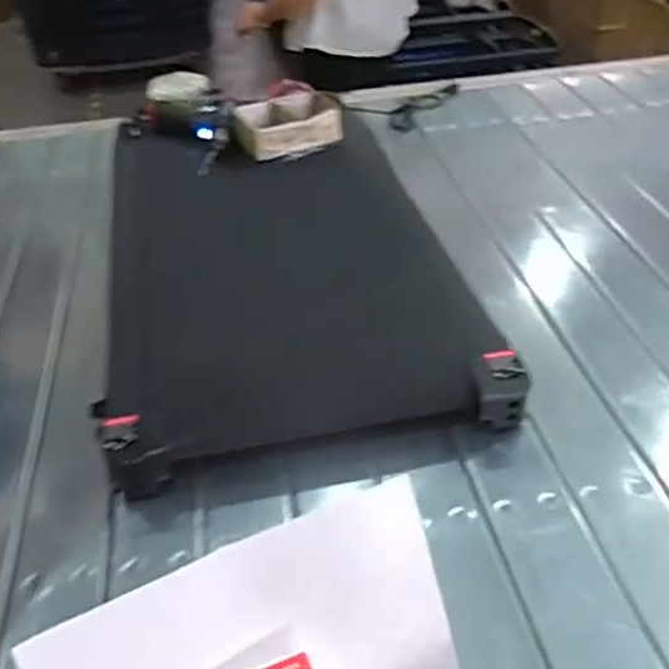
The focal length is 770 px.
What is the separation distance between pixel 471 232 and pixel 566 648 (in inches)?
34.09

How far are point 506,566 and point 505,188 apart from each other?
96.0cm

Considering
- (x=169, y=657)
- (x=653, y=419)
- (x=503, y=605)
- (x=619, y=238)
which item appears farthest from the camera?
(x=619, y=238)

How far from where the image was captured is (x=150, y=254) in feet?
3.462

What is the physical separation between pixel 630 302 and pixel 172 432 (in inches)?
29.63

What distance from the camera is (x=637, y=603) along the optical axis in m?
0.746

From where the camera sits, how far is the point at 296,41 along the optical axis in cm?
229.5

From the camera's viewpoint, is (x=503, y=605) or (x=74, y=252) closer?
(x=503, y=605)

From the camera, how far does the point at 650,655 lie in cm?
69.8

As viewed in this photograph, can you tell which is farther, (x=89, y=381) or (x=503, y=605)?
(x=89, y=381)

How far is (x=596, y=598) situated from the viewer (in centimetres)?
75.3

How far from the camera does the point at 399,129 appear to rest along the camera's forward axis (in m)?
1.795

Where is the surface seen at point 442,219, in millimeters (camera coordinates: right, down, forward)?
(206, -218, 1482)

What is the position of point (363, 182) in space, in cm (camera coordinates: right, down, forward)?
(5.1, -26.6, 136.2)

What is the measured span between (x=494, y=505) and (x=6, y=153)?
1.512 meters

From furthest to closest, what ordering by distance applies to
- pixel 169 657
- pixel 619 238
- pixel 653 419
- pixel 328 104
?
pixel 328 104 > pixel 619 238 > pixel 653 419 > pixel 169 657

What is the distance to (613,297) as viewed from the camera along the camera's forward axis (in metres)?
1.239

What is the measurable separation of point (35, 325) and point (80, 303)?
3.44 inches

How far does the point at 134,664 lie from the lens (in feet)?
1.020

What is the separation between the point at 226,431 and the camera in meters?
0.867

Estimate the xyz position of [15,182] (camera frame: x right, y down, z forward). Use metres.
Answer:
(-0.709, -0.338, 1.712)

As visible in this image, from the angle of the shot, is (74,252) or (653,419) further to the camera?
(74,252)

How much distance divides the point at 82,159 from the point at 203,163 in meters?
0.458
